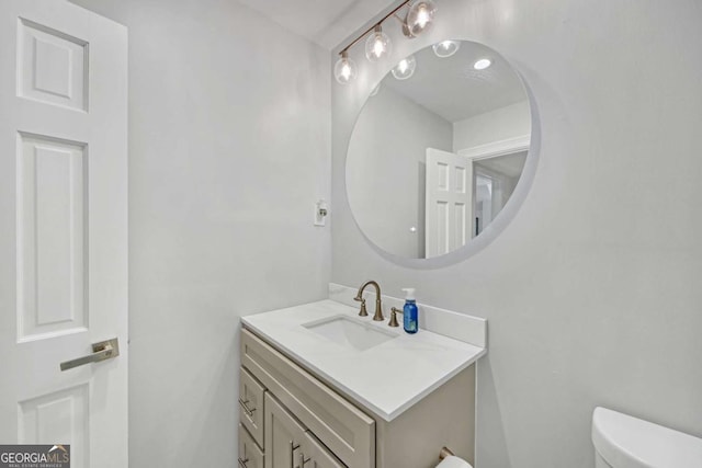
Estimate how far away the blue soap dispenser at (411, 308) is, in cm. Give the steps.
Endpoints: (410, 288), (410, 334)
True size ≈ 19.9 cm
Size in the image = 334 - 288 = 46 px
Focal length ≈ 280 px
Distance = focal length · true size / size in the image = 280 · 19.9 / 46 = 121.1 cm
